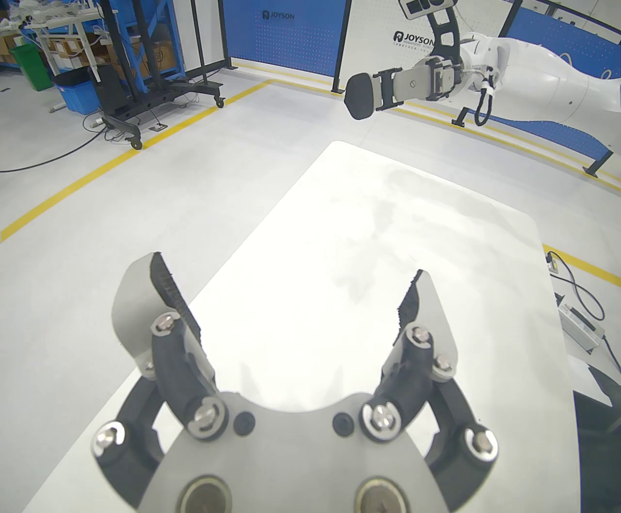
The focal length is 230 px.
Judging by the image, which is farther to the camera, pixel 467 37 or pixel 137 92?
pixel 137 92

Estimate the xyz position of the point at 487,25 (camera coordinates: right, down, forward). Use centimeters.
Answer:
(167.9, -206.4, 178.6)

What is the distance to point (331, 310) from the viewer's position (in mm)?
360

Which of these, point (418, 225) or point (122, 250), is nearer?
point (418, 225)

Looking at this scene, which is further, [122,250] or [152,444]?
[122,250]

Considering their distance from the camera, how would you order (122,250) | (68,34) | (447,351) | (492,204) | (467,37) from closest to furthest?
(447,351) < (467,37) < (492,204) < (122,250) < (68,34)

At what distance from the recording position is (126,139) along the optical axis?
1617mm

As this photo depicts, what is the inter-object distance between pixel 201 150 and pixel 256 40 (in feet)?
6.996

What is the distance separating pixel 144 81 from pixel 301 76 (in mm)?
1789

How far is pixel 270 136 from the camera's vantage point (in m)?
1.950

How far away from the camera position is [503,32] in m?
1.750

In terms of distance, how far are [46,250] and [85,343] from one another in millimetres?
621

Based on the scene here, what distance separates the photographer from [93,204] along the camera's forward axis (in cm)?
130.6

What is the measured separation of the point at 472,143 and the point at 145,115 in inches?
125.59

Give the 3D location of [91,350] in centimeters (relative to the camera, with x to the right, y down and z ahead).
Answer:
(-78.4, 34.2, 84.0)

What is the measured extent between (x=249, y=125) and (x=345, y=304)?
7.065ft

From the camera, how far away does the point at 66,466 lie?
0.679 ft

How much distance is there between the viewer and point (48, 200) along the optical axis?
1.305 m

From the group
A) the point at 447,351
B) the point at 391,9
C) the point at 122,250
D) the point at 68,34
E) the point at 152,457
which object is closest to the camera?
the point at 152,457

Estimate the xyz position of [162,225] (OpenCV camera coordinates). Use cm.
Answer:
(-73.2, -19.0, 124.6)

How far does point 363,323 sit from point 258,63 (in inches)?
147.20

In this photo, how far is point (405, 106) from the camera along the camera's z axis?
8.242 feet

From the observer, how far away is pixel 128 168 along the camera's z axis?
5.018 feet
